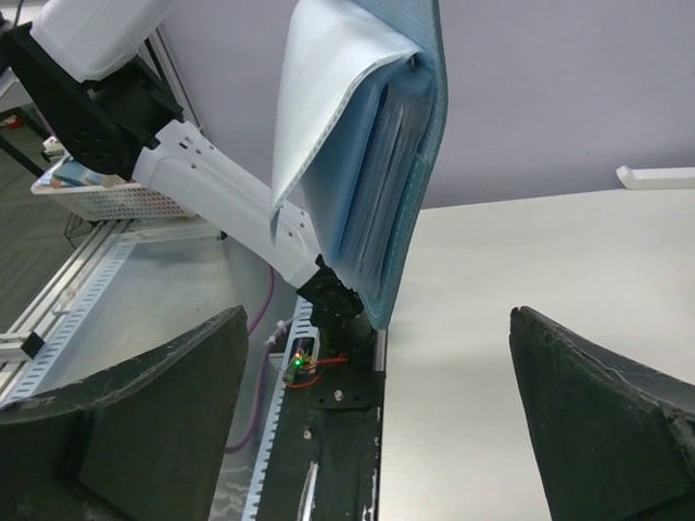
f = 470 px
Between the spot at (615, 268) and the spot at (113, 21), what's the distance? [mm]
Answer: 596 millimetres
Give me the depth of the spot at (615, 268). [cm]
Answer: 58.3 centimetres
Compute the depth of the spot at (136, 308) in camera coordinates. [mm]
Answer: 731 millimetres
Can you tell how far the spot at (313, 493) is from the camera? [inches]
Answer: 17.9 inches
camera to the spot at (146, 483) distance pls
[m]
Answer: 0.088 metres
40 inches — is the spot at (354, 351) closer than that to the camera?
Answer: yep
